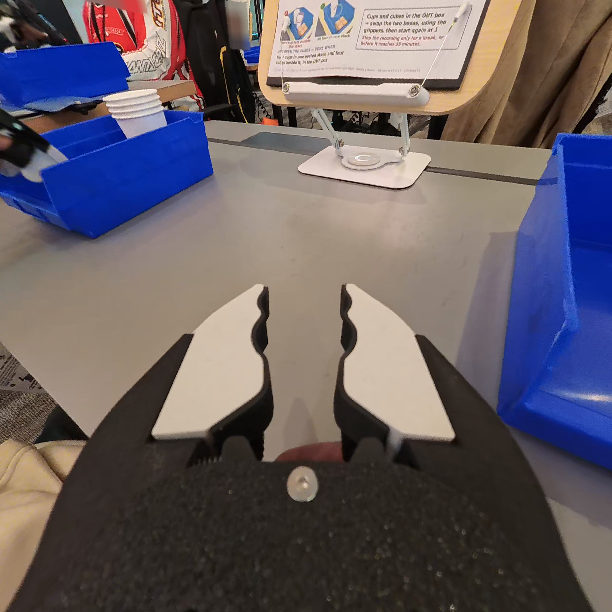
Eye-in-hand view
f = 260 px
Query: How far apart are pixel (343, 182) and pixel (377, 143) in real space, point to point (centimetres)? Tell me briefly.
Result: Measured point to point, pixel (343, 182) and pixel (377, 143) are 21.4 centimetres apart.
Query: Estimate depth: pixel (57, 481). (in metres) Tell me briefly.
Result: The distance between the lens and pixel (57, 481) is 0.249 metres.
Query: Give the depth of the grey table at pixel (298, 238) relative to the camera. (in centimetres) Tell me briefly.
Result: Looking through the camera, the grey table at pixel (298, 238) is about 35.3 centimetres away.
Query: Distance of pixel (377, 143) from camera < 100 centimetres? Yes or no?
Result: yes
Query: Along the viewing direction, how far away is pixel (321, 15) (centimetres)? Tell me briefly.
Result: From the viewpoint of this photo, pixel (321, 15) is 35.4 centimetres away.
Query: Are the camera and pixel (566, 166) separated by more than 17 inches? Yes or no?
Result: no
